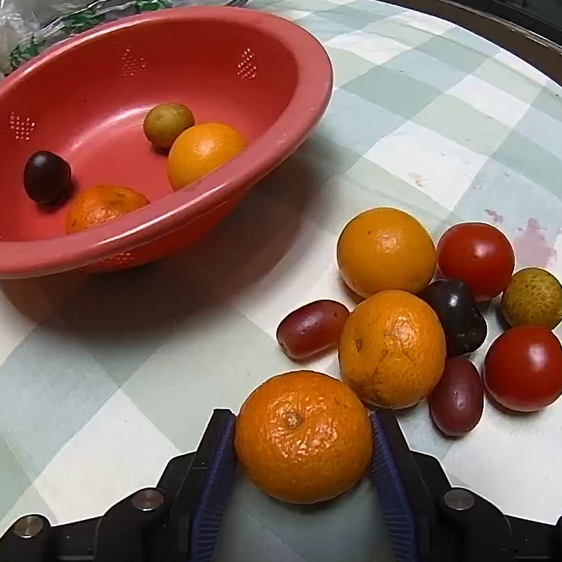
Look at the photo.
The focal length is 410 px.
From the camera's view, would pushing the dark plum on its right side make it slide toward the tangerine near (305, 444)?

yes

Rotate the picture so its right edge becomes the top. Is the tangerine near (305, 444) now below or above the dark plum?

below

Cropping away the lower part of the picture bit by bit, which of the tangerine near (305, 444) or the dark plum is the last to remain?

the dark plum

